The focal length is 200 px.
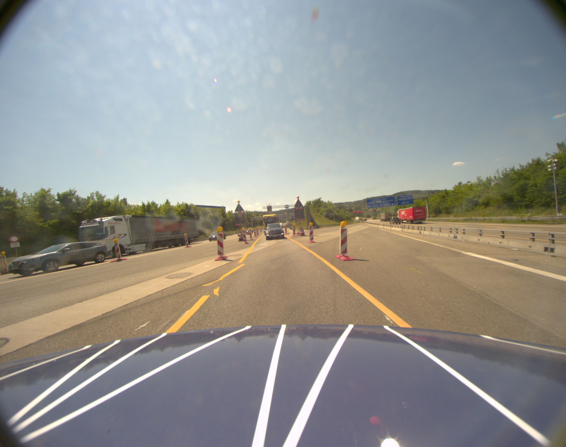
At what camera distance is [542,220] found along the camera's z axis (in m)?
24.7

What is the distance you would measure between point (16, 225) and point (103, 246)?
112 ft

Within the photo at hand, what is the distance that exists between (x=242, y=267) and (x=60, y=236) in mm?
46585

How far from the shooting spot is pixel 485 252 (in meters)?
9.48

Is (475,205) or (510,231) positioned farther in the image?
(475,205)

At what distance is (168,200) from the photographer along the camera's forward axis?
61.3 metres

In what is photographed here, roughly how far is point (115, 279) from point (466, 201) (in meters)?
67.2

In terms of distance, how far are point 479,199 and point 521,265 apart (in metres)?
56.5

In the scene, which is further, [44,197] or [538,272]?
[44,197]

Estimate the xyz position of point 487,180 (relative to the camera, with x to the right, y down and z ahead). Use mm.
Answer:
(48495, -10737, 47518)

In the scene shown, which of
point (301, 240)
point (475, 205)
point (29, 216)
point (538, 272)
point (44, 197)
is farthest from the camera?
point (475, 205)

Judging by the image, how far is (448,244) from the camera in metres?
12.8

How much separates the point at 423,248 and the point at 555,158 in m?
40.0

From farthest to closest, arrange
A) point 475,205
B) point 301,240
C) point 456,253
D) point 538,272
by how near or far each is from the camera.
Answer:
point 475,205 → point 301,240 → point 456,253 → point 538,272

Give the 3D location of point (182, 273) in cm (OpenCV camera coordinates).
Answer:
(-384, 179, 749)

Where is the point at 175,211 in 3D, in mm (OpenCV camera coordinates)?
(-32831, -4221, 60307)

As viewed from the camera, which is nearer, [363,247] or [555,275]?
[555,275]

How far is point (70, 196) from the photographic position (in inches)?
1518

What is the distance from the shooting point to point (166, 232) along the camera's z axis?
2511 centimetres

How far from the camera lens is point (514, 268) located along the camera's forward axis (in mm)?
6439

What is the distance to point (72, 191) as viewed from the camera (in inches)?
1563

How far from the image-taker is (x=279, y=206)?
53548mm

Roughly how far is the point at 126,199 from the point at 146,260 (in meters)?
54.7
